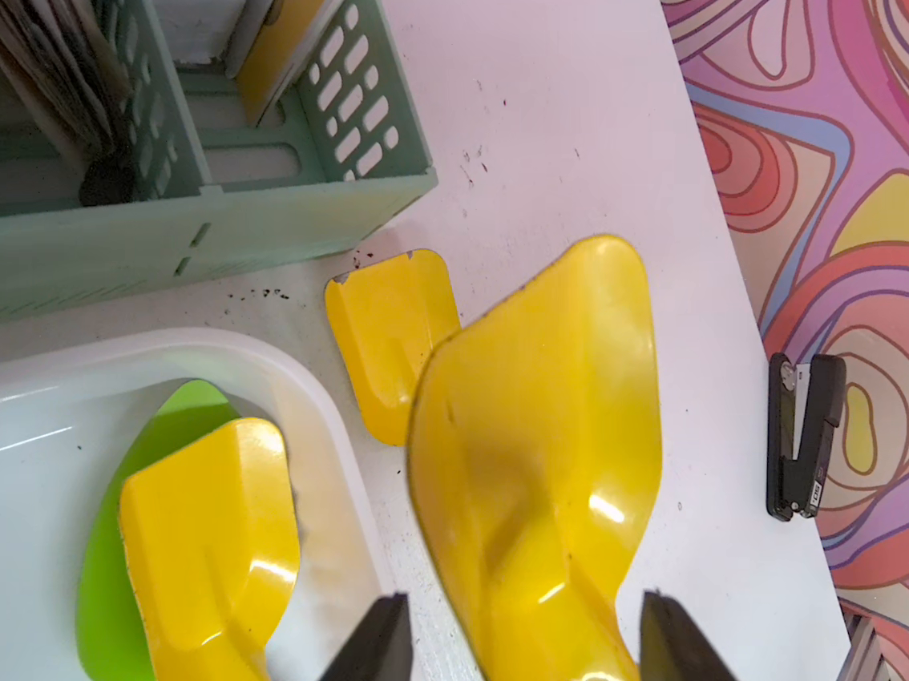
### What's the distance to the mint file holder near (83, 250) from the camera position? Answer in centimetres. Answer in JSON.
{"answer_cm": 15.4}

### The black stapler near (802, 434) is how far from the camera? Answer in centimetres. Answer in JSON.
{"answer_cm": 51.6}

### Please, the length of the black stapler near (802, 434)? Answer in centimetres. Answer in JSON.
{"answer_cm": 14.1}

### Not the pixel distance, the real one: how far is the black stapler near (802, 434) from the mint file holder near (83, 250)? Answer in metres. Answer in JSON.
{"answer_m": 0.548}

